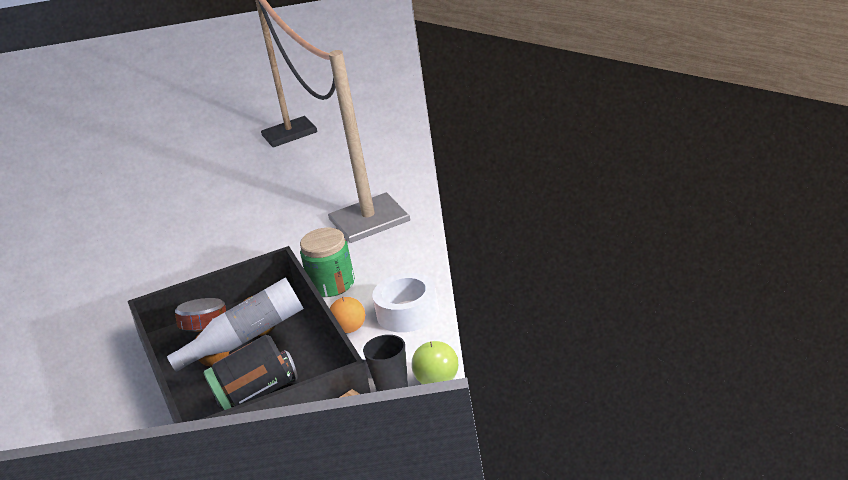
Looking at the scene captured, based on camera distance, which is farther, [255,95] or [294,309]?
[255,95]

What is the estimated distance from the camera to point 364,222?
2602 mm

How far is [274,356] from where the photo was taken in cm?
210.8

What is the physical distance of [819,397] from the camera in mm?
3426

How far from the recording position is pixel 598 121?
4798mm

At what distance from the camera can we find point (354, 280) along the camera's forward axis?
2.454 meters

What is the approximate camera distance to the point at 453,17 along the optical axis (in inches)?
221.63

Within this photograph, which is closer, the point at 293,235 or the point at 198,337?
the point at 198,337

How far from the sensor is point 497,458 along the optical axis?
134.47 inches

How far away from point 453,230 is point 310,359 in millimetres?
2090

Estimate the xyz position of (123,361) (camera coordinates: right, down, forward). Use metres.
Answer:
(-0.519, 0.210, 2.364)

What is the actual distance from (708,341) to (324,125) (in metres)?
1.305

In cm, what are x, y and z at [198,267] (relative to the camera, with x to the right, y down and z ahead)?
(-42.6, 5.2, 258.5)

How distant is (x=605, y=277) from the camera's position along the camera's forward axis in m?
4.000

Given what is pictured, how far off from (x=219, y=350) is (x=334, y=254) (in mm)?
284

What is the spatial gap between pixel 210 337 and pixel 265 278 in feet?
0.852

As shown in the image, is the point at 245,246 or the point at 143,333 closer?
the point at 143,333
